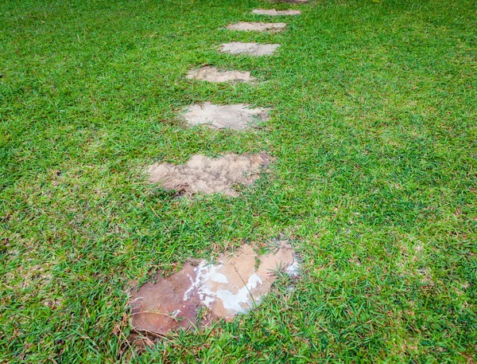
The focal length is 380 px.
[INFO] camera range to the stepping stone at pixel x=210, y=289 (m): 1.05
[INFO] estimated 3D distance, the gray stone at pixel x=209, y=174 to the stepping stone at pixel x=210, y=289 (m): 0.49
[INFO] range to the gray stone at pixel x=209, y=174 (m): 1.41
